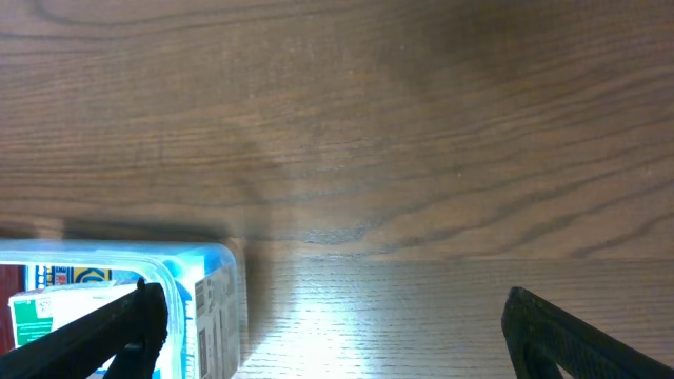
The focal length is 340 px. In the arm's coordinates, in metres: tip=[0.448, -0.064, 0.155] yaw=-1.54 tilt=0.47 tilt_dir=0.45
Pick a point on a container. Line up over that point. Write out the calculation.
Container: at (174, 264)
Going straight down, the gripper lands at: (379, 234)
Error right in the image ≈ -0.130 m
Error up in the image ≈ -0.017 m
Image right, in the arm's axes = (cos(yaw), sin(yaw)) = (cos(-1.54), sin(-1.54)) = (0.031, -1.000)
Image up, in the arm's axes = (-sin(yaw), cos(yaw)) = (1.000, 0.031)
Move = error right × image right + error up × image up = -0.130 × (0.031, -1.000) + (-0.017) × (1.000, 0.031) = (-0.021, 0.129) m
Goal = tip + move = (0.448, -0.064) + (-0.021, 0.129) = (0.427, 0.065) m
Length of the move = √((-0.021)² + 0.129²) = 0.131 m
Lined up to begin with (within 0.02 m)? 0.131 ≥ 0.02, so no
